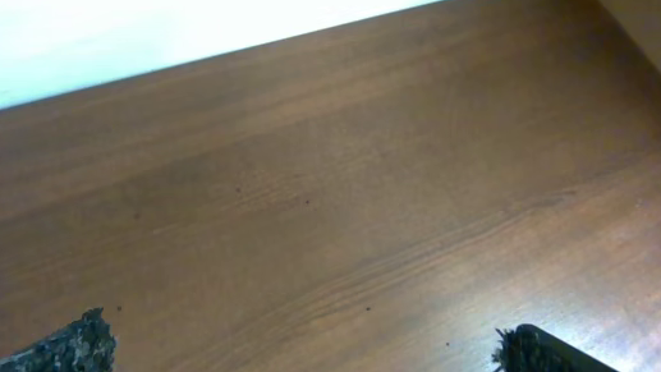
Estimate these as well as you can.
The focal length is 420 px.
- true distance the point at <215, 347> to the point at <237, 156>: 24.9 centimetres.
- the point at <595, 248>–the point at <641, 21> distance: 53.5 centimetres.
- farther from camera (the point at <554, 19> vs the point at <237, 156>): The point at <554, 19>.
